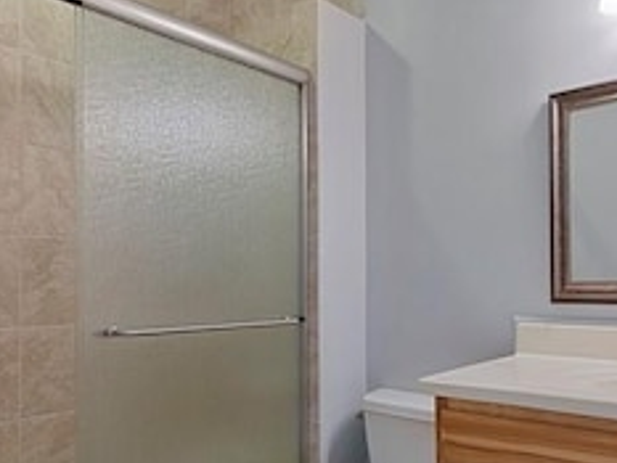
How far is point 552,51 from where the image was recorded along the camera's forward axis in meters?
1.73

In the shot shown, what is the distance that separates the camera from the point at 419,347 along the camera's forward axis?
6.54 ft

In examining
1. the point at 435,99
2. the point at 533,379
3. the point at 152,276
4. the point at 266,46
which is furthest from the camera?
the point at 266,46

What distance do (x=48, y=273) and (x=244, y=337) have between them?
83 centimetres

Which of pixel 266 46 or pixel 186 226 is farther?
pixel 266 46

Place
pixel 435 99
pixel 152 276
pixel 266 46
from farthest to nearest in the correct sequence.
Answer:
pixel 266 46 → pixel 435 99 → pixel 152 276

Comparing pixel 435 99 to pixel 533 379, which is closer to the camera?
pixel 533 379

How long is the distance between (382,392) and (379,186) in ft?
2.35

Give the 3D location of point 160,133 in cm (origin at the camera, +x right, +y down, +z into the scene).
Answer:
(-37, -25, 176)

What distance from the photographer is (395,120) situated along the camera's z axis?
7.00 feet

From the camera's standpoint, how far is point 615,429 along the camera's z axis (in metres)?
1.01

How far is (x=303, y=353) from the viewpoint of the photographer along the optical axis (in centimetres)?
209

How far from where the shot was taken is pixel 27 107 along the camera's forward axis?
2320 millimetres

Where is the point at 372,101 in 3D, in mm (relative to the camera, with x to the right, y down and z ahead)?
(252, -447, 2226)

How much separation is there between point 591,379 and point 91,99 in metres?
1.37

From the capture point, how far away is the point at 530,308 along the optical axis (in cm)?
171

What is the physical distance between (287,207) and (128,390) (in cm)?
77

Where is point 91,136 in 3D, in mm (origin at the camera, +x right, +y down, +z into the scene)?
(-505, -219, 1619)

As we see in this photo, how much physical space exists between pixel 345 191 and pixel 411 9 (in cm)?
64

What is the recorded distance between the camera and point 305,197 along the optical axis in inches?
83.6

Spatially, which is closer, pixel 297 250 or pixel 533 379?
pixel 533 379

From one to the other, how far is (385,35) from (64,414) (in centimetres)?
176

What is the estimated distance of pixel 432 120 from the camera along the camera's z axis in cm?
201
